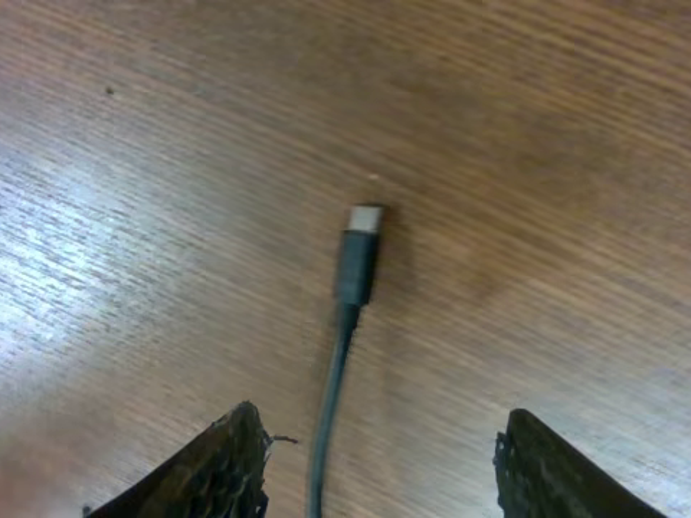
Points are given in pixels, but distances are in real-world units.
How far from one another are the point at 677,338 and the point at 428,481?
78 millimetres

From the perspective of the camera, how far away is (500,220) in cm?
11.5

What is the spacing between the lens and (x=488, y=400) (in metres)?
0.125

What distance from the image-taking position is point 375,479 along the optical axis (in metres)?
0.139

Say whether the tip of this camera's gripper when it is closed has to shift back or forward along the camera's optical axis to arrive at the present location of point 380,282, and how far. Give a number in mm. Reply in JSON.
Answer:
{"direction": "forward", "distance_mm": 32}

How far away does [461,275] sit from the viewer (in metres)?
0.120

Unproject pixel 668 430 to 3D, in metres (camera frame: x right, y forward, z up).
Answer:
(0.083, 0.113, -0.044)

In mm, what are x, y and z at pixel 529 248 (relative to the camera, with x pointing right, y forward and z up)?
(46, 114, 3)

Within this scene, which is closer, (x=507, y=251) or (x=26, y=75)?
(x=507, y=251)

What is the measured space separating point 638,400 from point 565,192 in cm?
5.7

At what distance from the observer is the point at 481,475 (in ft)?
0.425

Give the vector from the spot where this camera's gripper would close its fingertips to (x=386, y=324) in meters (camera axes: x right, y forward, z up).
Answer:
(0.003, 0.034, 0.017)

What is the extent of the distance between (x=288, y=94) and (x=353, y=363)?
0.075m

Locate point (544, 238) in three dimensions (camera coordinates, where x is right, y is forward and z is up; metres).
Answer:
(0.050, 0.112, 0.005)

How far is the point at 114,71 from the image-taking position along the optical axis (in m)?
0.136

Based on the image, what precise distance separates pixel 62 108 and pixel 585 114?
0.144 m

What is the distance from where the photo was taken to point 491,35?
0.107 m

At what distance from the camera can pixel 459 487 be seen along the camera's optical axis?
0.132 metres

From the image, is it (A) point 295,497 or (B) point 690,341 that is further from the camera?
(A) point 295,497

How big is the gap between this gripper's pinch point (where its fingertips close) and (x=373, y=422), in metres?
0.043

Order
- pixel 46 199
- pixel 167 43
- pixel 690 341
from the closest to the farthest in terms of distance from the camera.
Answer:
pixel 690 341 < pixel 167 43 < pixel 46 199

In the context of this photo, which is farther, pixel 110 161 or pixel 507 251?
pixel 110 161

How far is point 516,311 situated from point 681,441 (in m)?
0.054

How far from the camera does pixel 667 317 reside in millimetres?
108

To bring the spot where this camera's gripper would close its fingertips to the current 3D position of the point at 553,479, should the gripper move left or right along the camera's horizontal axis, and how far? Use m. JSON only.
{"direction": "right", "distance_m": 0.022}

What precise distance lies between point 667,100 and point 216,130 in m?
0.112

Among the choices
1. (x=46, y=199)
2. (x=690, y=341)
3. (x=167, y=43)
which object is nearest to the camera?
(x=690, y=341)
